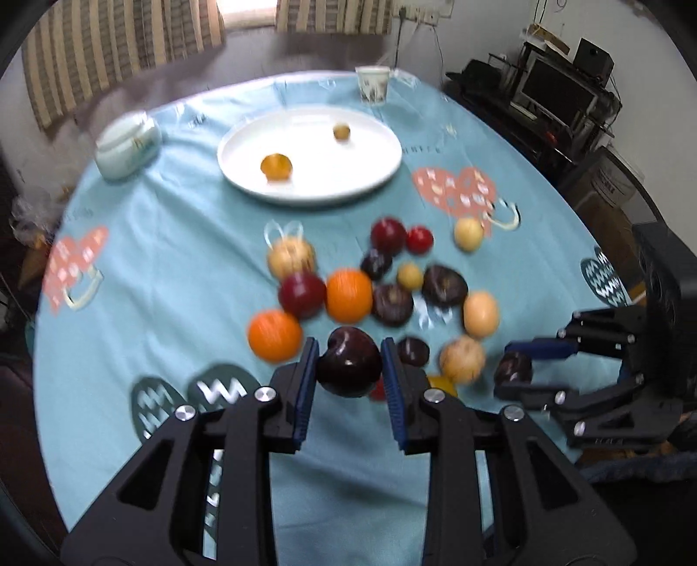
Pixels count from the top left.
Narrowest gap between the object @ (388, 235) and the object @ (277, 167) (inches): 5.1 inches
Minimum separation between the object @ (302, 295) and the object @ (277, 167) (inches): 6.0 inches
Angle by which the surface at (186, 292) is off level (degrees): 0°
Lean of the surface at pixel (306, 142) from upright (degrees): 89°
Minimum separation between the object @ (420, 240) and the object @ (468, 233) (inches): 1.4 inches
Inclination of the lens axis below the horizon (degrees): 61°
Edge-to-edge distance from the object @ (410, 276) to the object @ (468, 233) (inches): 2.8 inches
